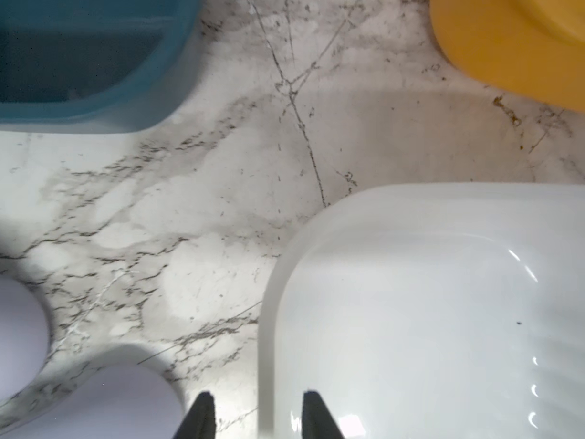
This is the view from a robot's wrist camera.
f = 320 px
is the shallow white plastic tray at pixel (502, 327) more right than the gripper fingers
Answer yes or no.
Yes
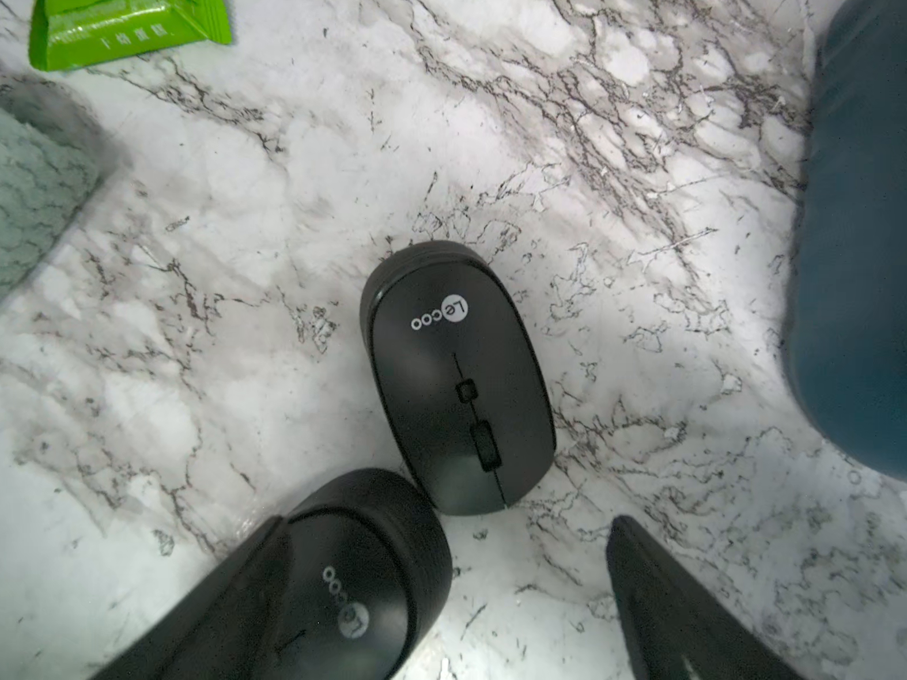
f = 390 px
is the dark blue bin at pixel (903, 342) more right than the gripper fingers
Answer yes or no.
Yes
